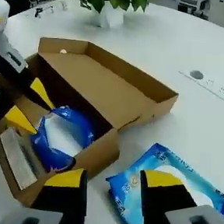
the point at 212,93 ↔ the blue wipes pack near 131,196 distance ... 12.4 in.
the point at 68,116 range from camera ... 9.9 in.
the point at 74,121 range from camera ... 9.8 in.
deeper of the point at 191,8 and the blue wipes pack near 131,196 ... The point at 191,8.
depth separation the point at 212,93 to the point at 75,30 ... 12.0 in.
